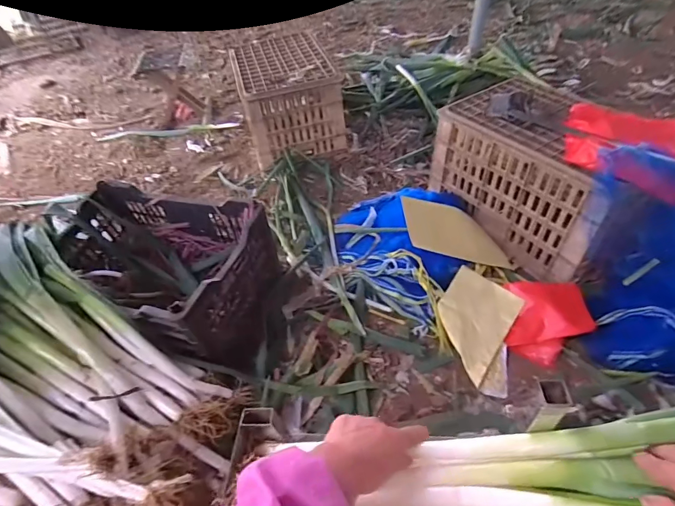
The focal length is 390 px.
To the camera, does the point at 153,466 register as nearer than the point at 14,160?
Yes

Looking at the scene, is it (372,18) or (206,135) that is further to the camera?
(372,18)

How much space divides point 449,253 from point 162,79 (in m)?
1.41

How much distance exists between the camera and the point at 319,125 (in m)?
1.34

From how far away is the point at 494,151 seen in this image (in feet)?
3.03

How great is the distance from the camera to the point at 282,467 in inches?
12.81

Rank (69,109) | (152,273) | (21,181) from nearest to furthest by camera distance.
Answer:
1. (152,273)
2. (21,181)
3. (69,109)

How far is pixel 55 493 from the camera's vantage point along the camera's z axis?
534mm

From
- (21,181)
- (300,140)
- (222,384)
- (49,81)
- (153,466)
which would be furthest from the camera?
(49,81)

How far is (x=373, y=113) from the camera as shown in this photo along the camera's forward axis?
1.57 m

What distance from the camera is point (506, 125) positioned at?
0.94 m

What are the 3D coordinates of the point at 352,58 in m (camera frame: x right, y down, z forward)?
(0.080, -1.025, 2.042)

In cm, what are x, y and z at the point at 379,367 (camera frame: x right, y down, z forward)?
(9.5, 25.7, 86.4)

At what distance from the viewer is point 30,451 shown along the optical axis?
0.54m

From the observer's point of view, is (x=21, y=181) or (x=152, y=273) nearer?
(x=152, y=273)

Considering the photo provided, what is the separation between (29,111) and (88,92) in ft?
0.94

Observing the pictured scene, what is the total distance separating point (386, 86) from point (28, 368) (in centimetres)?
154.6

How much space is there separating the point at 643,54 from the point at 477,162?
1.55m

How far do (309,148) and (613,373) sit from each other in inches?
42.39

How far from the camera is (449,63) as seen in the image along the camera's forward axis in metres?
1.72

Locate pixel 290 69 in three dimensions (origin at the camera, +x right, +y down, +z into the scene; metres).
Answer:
(-0.160, -0.621, 1.306)

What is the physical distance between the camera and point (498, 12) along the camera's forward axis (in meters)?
2.35

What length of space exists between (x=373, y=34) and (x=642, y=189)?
1848 mm
